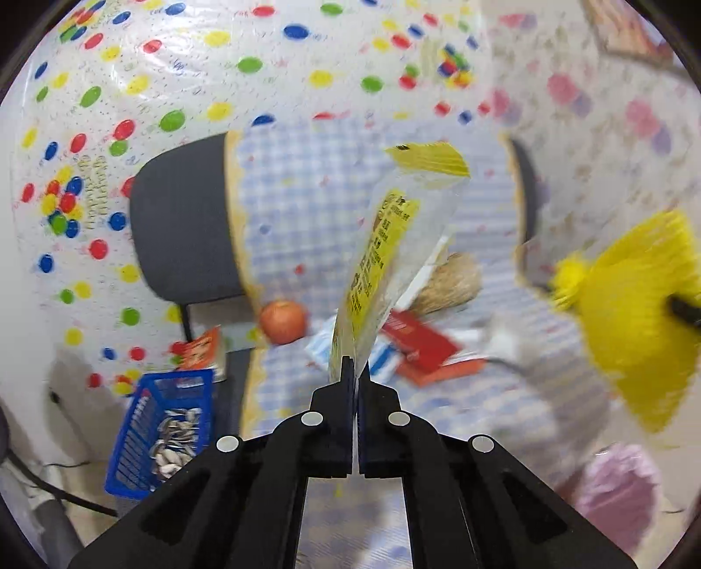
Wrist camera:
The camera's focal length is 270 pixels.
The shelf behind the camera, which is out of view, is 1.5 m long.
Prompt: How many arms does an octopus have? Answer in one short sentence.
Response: An octopus has eight arms.

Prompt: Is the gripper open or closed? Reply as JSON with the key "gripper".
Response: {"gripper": "closed"}

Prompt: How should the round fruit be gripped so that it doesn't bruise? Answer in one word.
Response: Gently

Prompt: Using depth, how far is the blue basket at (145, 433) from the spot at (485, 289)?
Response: 62.8 cm

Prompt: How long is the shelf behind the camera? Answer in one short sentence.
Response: The shelf behind the camera is 1.5 m long.

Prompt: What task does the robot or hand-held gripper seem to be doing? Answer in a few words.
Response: Picking up a clear plastic packet

